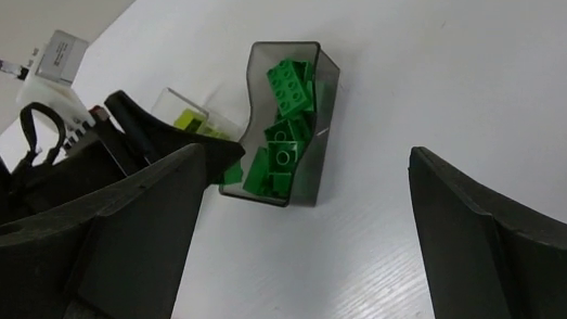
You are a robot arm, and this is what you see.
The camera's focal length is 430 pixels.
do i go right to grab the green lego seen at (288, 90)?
no
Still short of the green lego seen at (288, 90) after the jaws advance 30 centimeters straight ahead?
no
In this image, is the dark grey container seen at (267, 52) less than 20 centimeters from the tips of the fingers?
no
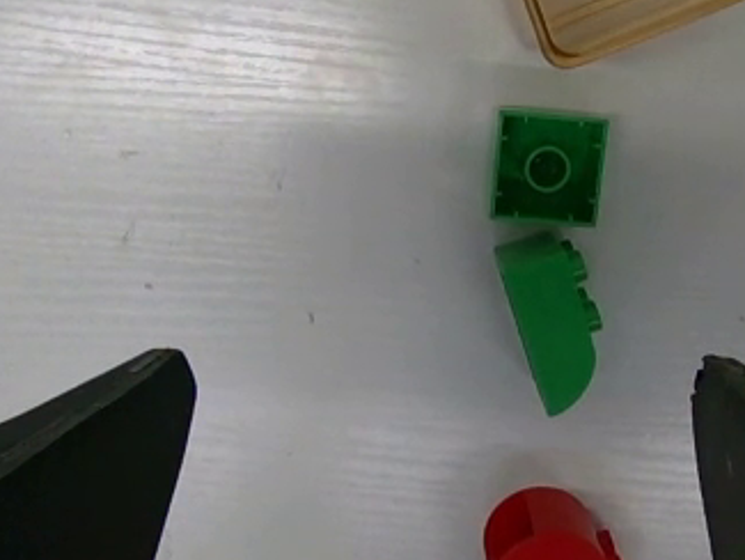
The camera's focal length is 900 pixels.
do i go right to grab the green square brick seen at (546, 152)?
yes
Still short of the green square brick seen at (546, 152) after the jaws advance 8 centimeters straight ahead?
yes
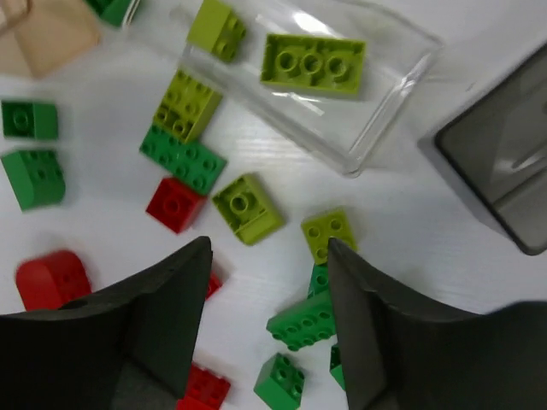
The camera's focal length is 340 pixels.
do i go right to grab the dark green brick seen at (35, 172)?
no
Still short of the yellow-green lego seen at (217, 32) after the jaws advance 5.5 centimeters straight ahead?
yes
